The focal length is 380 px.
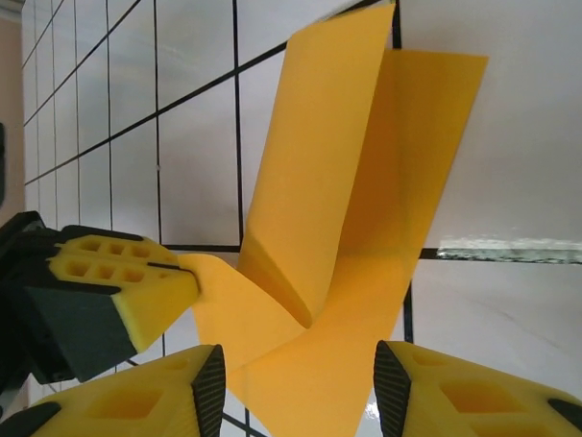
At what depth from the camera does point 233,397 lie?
0.712 feet

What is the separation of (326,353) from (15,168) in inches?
28.06

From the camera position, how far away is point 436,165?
131 millimetres

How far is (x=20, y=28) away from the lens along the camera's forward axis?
687 millimetres

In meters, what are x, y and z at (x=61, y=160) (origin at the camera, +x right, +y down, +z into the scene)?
(-0.288, -0.072, 0.474)

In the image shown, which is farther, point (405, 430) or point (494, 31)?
point (494, 31)

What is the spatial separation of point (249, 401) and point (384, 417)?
0.451ft

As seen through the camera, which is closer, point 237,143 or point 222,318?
point 222,318

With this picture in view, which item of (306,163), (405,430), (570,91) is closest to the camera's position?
(405,430)

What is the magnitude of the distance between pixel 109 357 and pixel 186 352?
11.0cm

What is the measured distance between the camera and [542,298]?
0.109 m

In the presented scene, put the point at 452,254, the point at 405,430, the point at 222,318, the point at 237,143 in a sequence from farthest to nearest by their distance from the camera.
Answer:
the point at 237,143, the point at 222,318, the point at 452,254, the point at 405,430

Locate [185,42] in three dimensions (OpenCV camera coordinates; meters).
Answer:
(-0.070, -0.118, 0.254)

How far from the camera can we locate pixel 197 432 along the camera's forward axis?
0.074 m

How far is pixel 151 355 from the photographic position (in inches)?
11.62

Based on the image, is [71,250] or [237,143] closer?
[71,250]

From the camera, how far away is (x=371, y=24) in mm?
130

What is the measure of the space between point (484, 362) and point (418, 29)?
117 millimetres

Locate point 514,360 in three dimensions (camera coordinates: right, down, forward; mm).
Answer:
(68, 43, 114)

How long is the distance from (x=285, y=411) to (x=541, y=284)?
5.20 inches

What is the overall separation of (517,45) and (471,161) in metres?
0.036

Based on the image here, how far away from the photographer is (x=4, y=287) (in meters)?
0.152

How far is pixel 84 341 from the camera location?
0.164 metres
